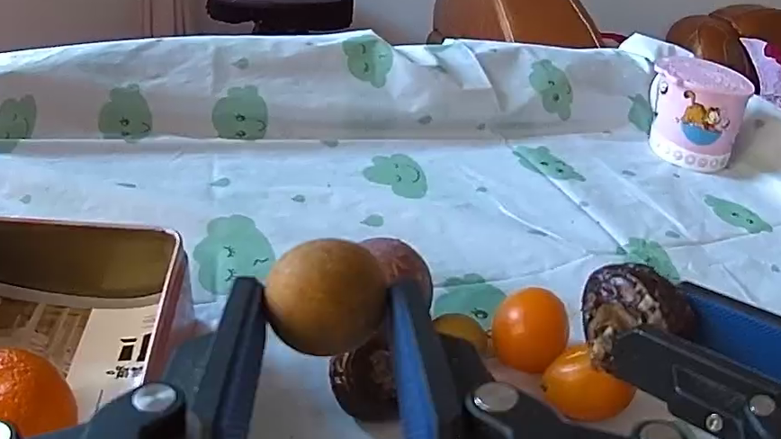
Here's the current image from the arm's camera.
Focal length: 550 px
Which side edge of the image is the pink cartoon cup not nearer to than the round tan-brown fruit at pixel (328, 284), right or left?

left

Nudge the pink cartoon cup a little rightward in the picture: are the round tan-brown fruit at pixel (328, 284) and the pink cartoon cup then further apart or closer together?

further apart

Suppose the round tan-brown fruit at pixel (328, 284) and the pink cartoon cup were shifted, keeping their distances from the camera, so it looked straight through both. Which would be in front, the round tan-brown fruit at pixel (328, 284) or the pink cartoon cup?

the round tan-brown fruit

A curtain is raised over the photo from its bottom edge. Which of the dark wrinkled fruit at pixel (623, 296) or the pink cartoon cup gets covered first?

the dark wrinkled fruit

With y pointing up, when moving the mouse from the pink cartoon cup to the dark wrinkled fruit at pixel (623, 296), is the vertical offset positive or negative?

negative

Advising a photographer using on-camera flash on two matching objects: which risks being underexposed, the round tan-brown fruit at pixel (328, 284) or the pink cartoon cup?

the pink cartoon cup

